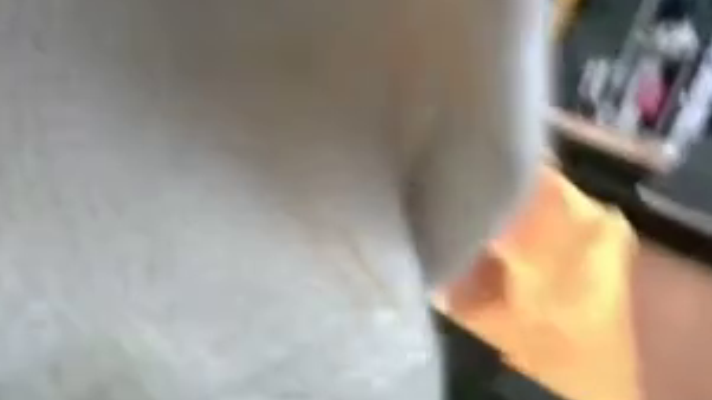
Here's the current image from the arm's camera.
which one closer to camera, the spot at x=672, y=294 or the spot at x=689, y=377? Answer: The spot at x=689, y=377
which one closer to camera, the spot at x=706, y=325 or the spot at x=580, y=138? Answer: The spot at x=706, y=325
which one closer to camera, the spot at x=540, y=263 or the spot at x=644, y=190? Answer: The spot at x=540, y=263
Could you estimate how far the spot at x=672, y=261 is from the camera? Answer: 0.447 m
